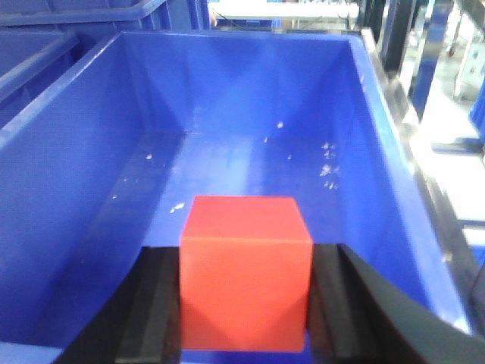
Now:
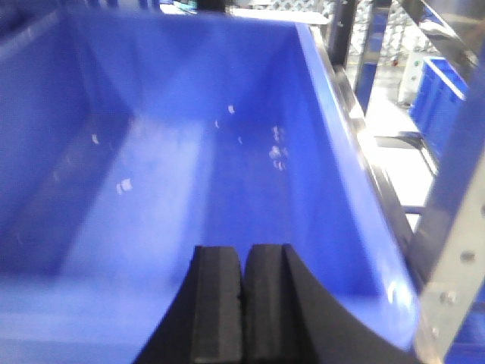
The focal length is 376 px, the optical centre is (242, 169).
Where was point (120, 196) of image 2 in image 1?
[173, 215]
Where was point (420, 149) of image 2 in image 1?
[481, 156]
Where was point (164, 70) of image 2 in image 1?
[215, 88]
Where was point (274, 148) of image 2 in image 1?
[326, 166]
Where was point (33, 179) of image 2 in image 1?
[94, 200]
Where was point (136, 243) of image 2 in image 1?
hidden
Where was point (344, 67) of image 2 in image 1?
[398, 72]
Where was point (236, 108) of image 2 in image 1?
[286, 125]
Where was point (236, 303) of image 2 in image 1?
on the gripper
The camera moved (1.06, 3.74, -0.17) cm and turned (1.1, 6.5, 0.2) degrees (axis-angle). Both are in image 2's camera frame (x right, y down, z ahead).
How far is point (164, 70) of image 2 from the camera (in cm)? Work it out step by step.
In image 1: (215, 88)
Lens distortion: small
With the camera's turn undone = (215, 88) rotated by (-1.1, -6.5, -0.2) degrees = (172, 95)
Disparity in y = 95 - 70 = 25 px
Pixels from centre = 95 - 169 = -74 px
Depth = (focal length · move down - pixels from centre · move ahead) / disparity = (376 · 3.74 - (-74) · (-0.17)) / 25 = (1406.24 - 12.58) / 25 = 1393.66 / 25 = 55.7 cm
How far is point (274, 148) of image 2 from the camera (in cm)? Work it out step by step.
In image 1: (326, 166)
Lens distortion: small
With the camera's turn undone = (326, 166) rotated by (-1.1, -6.5, -0.2) degrees = (282, 173)
Disparity in y = 173 - 148 = 25 px
Pixels from centre = 173 - 169 = 4 px
Depth = (focal length · move down - pixels from centre · move ahead) / disparity = (376 · 3.74 - 4 · (-0.17)) / 25 = (1406.24 - (-0.68)) / 25 = 1406.92 / 25 = 56.3 cm
